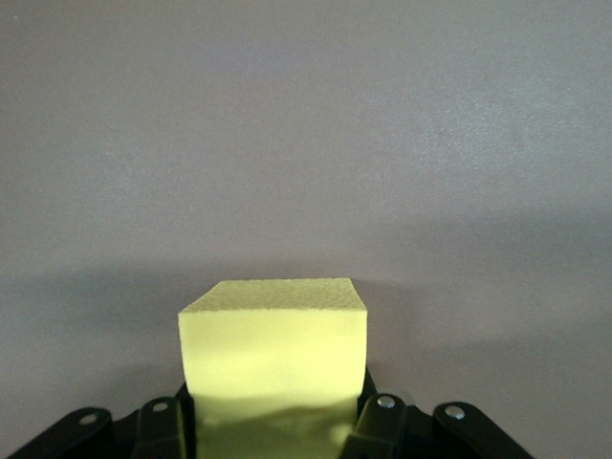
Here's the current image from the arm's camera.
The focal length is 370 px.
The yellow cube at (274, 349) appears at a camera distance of 11.1 cm.
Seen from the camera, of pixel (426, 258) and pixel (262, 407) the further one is pixel (426, 258).
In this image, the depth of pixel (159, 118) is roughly 17.6 cm.
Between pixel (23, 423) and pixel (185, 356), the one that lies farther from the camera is pixel (23, 423).
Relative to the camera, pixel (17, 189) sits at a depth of 18.1 cm.
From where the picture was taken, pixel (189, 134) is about 17.5 cm away.
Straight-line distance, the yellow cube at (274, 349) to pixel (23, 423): 16.6 cm.
